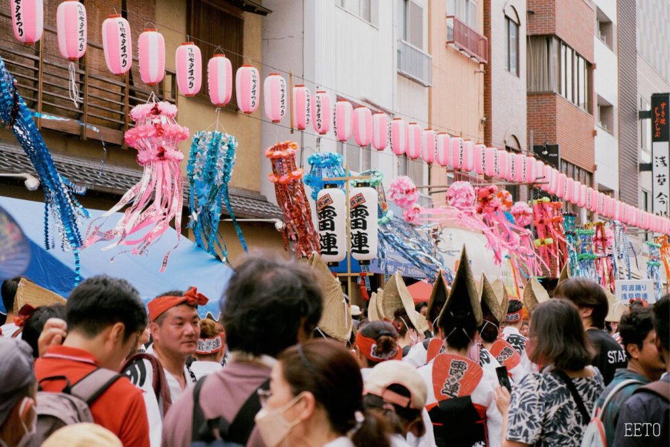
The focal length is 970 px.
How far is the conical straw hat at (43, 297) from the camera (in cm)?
718.4
